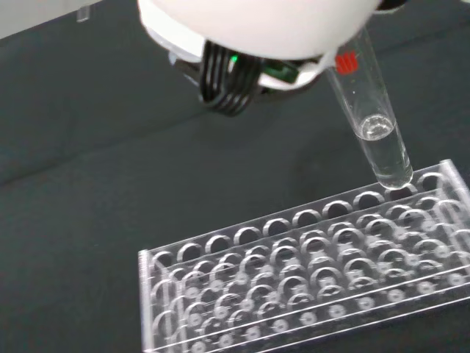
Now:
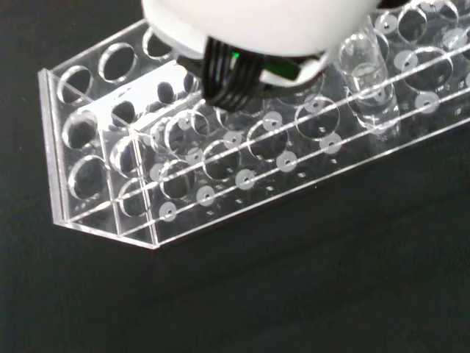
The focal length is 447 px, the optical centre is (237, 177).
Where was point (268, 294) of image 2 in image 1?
out of view
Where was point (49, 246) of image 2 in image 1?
out of view
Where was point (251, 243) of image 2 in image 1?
out of view
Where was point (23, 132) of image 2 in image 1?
[95, 269]
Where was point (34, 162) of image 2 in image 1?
[100, 294]
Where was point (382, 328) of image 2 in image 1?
out of view
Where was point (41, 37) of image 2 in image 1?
[117, 202]
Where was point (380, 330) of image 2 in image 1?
out of view
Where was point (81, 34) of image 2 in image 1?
[147, 206]
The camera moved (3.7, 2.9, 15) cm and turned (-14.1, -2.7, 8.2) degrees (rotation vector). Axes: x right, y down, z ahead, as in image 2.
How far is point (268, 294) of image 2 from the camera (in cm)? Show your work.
Same point in image 1: out of view, so can't triangulate
Depth ≈ 21.8 cm
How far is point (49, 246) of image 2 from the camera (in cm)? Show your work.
Same point in image 1: out of view, so can't triangulate
Depth ≈ 27.9 cm
